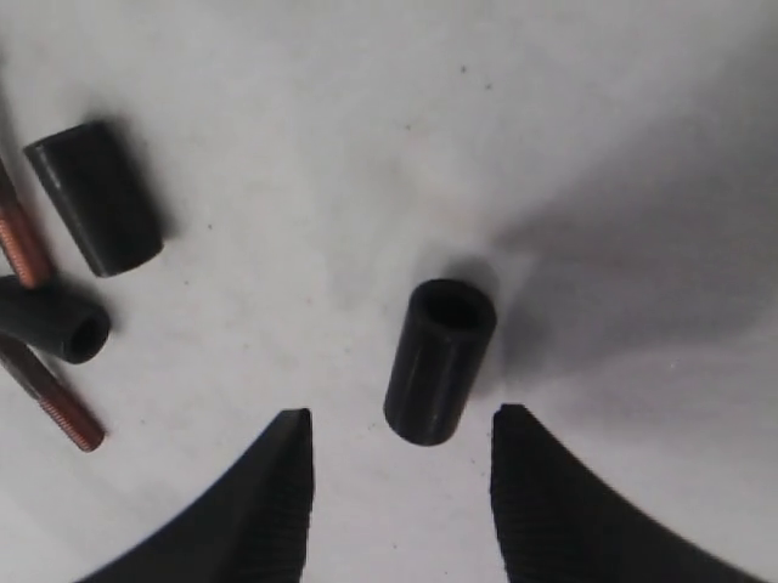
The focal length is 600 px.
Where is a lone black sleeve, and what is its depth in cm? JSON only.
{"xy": [440, 362], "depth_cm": 11.9}
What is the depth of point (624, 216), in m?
0.105
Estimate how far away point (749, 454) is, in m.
0.119
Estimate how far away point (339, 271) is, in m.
0.138
